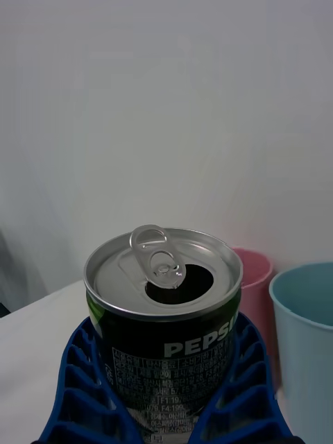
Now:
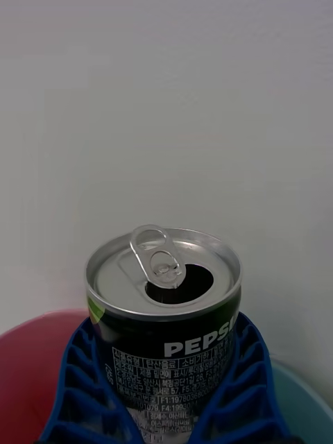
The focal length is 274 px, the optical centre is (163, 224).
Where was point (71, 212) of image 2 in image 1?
[248, 182]
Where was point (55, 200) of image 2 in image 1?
[238, 176]
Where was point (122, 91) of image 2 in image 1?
[296, 115]
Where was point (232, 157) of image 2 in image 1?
out of view
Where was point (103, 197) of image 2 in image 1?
[273, 172]
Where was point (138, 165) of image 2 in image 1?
[299, 153]
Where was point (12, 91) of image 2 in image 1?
[226, 117]
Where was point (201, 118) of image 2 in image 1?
out of view
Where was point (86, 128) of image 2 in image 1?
[270, 134]
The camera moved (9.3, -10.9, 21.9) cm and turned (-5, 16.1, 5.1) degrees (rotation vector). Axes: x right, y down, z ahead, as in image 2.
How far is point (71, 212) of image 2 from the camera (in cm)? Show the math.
Same point in image 1: (248, 182)
Lens distortion: small
Corrected for the turn = (248, 182) rotated by (5, -16.1, -5.1) degrees = (164, 156)
Parallax in x = 164 - 71 = 93 px
Pixels from centre = 164 - 163 = 1 px
Depth = (focal length × move right - pixels from centre × move ahead) / parallax = (274 × 9.3 - 1 × 21.9) / 93 = (2548.2 - 21.9) / 93 = 2526.3 / 93 = 27.2 cm
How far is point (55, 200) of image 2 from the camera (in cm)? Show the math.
Same point in image 1: (238, 176)
Lens distortion: small
Corrected for the turn = (238, 176) rotated by (5, -16.1, -5.1) degrees = (154, 150)
Parallax in x = 154 - 55 = 99 px
Pixels from centre = 154 - 163 = -9 px
Depth = (focal length × move right - pixels from centre × move ahead) / parallax = (274 × 9.3 - (-9) × 21.9) / 99 = (2548.2 - (-197.1)) / 99 = 2745.3 / 99 = 27.7 cm
